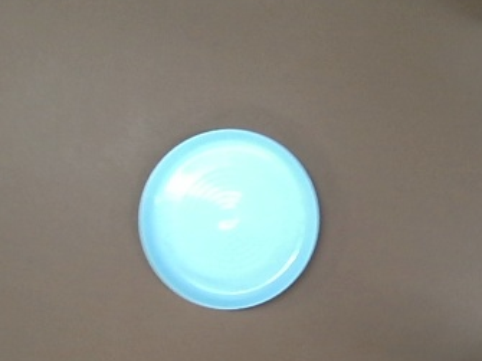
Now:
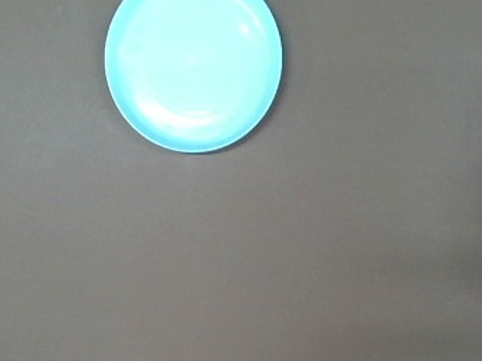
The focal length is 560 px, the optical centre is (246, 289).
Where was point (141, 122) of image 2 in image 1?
[159, 257]
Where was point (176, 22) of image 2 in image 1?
[226, 177]
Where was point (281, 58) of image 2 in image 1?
[313, 243]
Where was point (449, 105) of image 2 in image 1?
[453, 346]
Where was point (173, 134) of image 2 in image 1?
[185, 278]
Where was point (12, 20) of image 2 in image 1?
[73, 117]
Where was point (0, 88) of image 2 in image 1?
[38, 172]
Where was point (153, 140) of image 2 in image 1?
[164, 277]
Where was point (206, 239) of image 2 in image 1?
out of view
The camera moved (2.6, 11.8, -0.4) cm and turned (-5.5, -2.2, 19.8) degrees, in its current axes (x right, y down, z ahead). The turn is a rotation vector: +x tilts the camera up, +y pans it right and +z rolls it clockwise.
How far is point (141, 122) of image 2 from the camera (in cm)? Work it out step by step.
Same point in image 1: (159, 257)
Lens distortion: small
Without the rotation = (159, 257) rotated by (5.5, 2.2, -19.8) degrees = (165, 232)
Parallax in y = 232 - 122 = 110 px
Pixels from centre = 232 - 289 = -57 px
Depth = (focal length * move down - pixels from centre * move ahead) / parallax = (560 * 11.8 - (-57) * (-0.4)) / 110 = (6608 - 22.8) / 110 = 6585.2 / 110 = 59.9 cm
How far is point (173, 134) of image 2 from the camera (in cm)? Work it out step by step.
Same point in image 1: (185, 278)
Lens distortion: small
Without the rotation = (185, 278) rotated by (5.5, 2.2, -19.8) degrees = (197, 243)
Parallax in y = 243 - 134 = 109 px
Pixels from centre = 243 - 289 = -46 px
Depth = (focal length * move down - pixels from centre * move ahead) / parallax = (560 * 11.8 - (-46) * (-0.4)) / 109 = (6608 - 18.4) / 109 = 6589.6 / 109 = 60.5 cm
